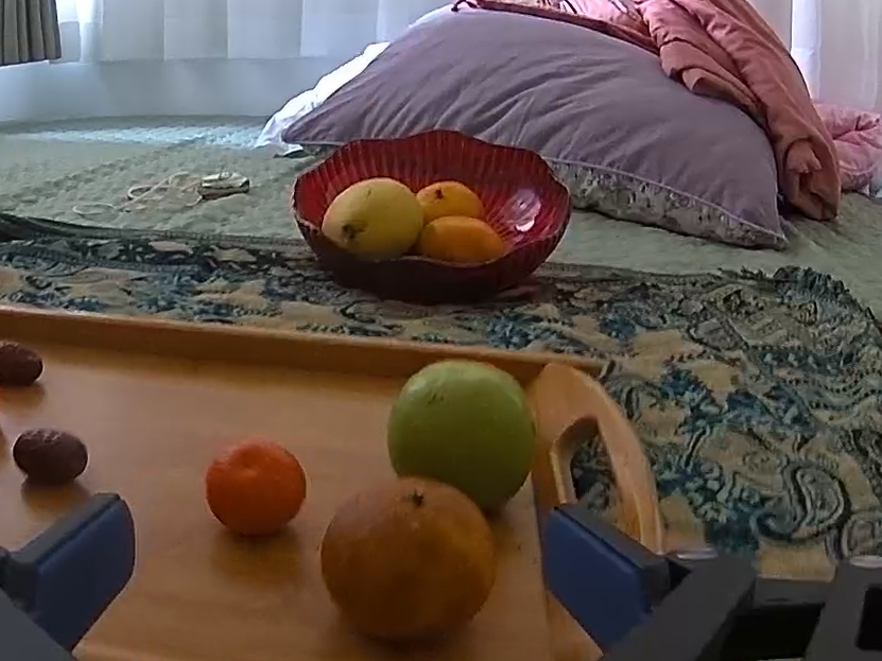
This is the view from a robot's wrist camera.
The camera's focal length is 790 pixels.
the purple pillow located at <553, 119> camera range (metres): 0.932
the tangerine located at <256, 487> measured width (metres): 0.036
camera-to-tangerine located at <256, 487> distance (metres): 0.273
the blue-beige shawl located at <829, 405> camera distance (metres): 0.385
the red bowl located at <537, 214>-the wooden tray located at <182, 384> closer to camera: wooden tray
